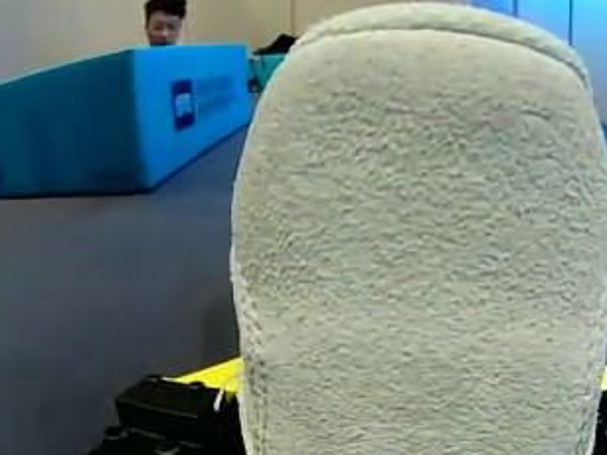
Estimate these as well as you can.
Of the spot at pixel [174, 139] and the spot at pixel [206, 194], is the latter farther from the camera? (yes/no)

no

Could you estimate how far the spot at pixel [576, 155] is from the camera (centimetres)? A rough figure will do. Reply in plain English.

I'd estimate 4 cm.

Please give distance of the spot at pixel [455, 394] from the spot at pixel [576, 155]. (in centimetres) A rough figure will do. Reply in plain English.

Just about 3 cm.

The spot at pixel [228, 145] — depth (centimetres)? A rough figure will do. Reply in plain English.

Looks like 57 cm.

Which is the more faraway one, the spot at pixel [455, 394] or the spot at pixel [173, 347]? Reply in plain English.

That's the spot at pixel [173, 347].

